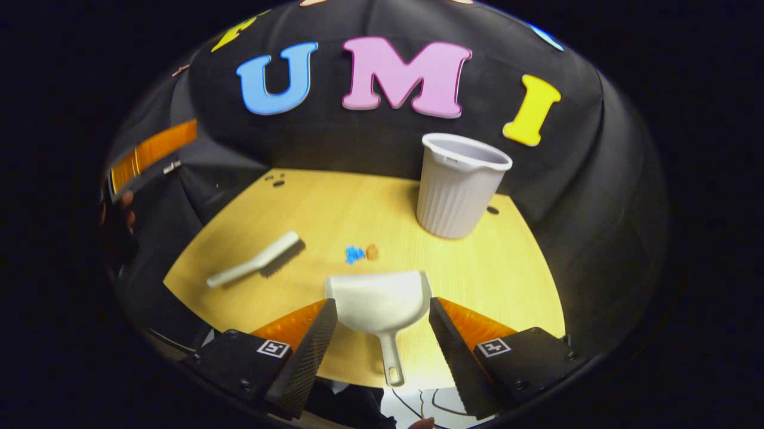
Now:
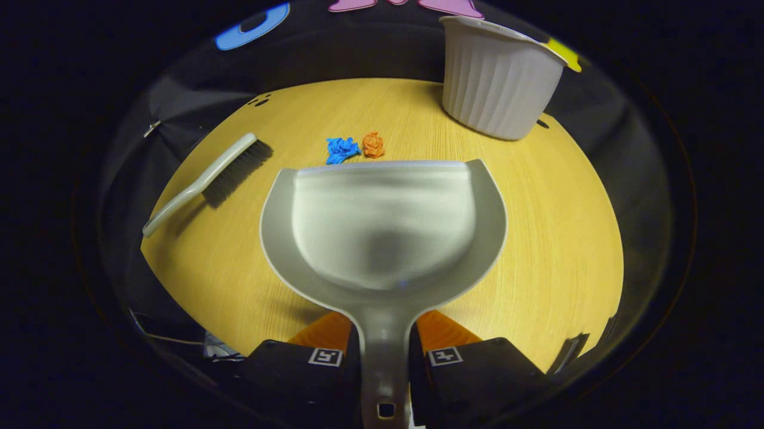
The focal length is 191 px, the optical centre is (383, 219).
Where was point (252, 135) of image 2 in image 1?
moved
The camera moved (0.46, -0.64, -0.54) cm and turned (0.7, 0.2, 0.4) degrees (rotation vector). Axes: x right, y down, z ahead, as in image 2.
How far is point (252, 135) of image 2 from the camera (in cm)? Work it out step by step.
Match in image 1: it moved, so can't triangulate
Depth ≈ 18.9 cm
